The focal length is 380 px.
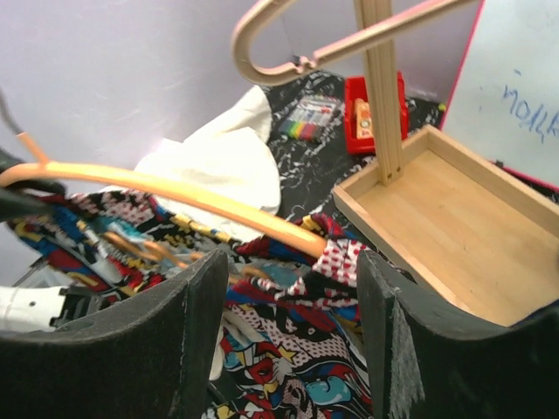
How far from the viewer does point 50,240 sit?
34.9 centimetres

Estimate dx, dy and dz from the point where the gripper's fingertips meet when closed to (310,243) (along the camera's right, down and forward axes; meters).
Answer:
(0.010, -0.003, 0.028)

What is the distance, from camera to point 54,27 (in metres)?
0.685

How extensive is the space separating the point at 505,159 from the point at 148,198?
615 mm

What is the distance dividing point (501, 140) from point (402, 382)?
689mm

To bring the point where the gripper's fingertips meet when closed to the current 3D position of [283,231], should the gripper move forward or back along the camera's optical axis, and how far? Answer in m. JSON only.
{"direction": "forward", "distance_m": 0.032}

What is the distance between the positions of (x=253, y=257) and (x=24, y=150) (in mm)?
711

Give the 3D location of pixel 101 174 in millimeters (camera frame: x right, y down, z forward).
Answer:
(-93, -19, 207)

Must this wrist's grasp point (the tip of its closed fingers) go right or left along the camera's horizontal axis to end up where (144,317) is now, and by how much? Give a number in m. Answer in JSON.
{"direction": "left", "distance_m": 0.033}

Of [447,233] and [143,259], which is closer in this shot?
[143,259]

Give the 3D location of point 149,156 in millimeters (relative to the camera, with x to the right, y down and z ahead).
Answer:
(-296, -121, 898)

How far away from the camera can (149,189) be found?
0.201m

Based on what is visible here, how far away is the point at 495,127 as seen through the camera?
63.7 cm

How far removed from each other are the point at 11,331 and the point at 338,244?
0.567 metres

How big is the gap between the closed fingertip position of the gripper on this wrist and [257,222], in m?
0.042

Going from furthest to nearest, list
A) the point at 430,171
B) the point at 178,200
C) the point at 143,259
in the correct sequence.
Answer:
1. the point at 430,171
2. the point at 143,259
3. the point at 178,200

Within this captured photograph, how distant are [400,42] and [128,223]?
72.1 centimetres

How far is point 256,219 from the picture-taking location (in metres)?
0.186

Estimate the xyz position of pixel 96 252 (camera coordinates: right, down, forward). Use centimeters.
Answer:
(-15.2, 3.6, 32.8)

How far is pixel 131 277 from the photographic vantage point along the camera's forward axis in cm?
32.5

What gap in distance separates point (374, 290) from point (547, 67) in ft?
2.137

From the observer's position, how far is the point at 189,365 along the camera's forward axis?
0.314 ft

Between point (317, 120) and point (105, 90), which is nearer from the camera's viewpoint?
point (105, 90)

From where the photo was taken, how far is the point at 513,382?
3.9 cm

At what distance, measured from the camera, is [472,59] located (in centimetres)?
64.2

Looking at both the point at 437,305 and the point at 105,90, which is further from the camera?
the point at 105,90

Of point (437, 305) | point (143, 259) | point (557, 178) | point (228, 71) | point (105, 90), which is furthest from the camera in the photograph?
point (228, 71)
